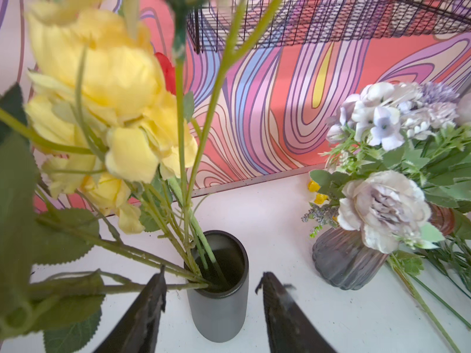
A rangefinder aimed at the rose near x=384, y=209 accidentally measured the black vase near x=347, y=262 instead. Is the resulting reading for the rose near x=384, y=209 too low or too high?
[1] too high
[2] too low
1
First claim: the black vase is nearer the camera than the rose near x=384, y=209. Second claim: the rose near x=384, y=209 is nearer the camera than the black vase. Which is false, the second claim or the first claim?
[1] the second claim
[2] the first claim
2
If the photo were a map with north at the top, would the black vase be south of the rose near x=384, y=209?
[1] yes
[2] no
1
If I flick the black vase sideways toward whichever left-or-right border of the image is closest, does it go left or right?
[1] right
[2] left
1
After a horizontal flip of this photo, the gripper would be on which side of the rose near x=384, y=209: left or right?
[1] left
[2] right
2
